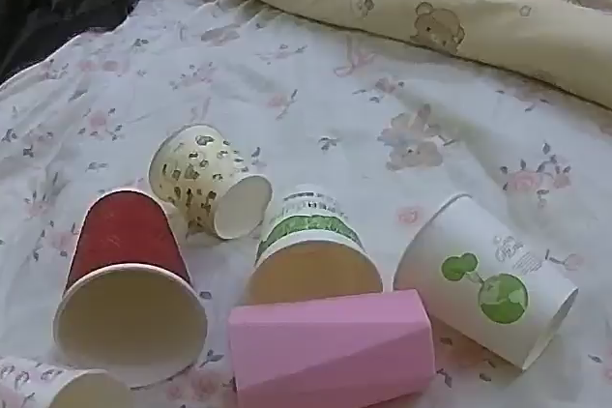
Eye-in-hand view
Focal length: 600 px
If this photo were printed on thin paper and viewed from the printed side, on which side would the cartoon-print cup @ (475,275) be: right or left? right
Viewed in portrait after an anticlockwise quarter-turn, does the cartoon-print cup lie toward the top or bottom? top
